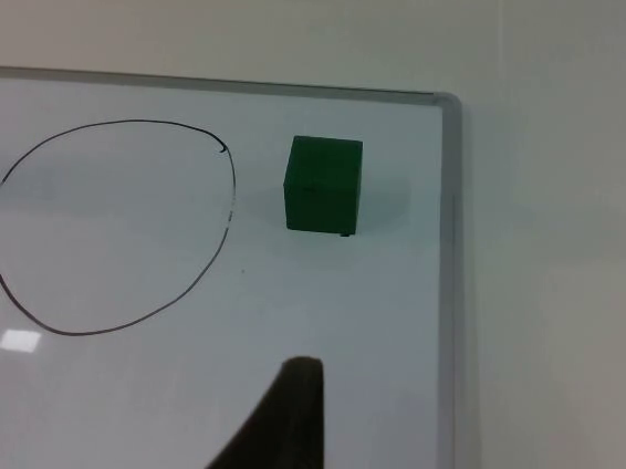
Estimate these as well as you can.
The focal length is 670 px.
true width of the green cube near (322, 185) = 5 centimetres
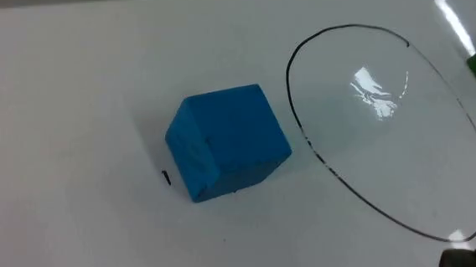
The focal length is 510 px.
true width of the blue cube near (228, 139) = 7 centimetres
